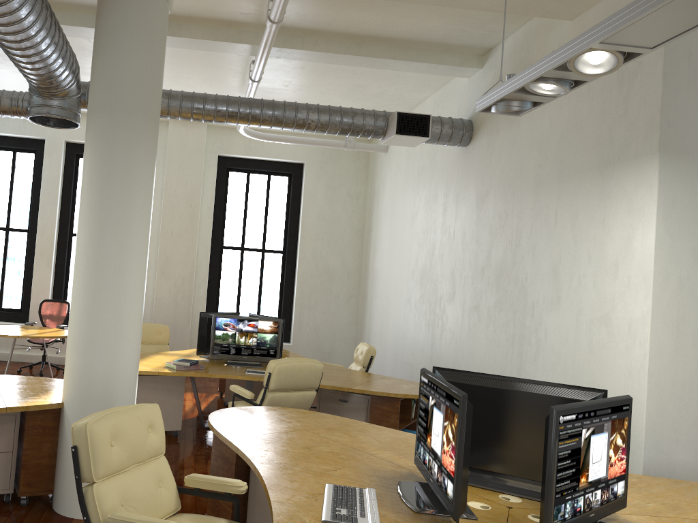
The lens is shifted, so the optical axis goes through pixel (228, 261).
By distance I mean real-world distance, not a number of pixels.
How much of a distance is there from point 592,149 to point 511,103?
5.37ft

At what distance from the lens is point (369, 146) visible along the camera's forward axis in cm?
995

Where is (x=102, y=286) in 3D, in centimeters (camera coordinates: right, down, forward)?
(-85, 17, 410)

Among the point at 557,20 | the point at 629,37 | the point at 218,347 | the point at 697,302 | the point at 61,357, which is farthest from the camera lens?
the point at 61,357

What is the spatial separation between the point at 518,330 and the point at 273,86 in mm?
4645

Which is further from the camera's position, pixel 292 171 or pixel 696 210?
pixel 292 171

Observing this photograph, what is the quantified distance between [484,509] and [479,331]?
4.01 meters

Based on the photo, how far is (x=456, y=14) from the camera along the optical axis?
5.89 m

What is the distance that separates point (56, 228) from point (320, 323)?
16.4 feet

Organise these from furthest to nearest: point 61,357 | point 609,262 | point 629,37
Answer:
point 61,357
point 609,262
point 629,37

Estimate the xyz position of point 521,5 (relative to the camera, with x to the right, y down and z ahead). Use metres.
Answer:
(2.42, -2.12, 4.99)

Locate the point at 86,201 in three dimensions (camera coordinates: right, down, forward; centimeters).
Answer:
(-98, -41, 418)

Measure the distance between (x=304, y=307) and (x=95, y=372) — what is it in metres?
7.17

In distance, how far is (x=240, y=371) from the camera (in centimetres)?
634

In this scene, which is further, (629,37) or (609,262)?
(609,262)

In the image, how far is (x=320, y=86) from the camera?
830 centimetres

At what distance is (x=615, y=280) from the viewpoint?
441cm

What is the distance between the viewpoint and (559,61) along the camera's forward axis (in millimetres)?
3032

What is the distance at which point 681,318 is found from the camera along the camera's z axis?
4.07 m

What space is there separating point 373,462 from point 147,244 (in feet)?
6.89

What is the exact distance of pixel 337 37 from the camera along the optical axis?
6646mm

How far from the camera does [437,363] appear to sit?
24.1 ft

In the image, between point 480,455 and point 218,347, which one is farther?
point 218,347
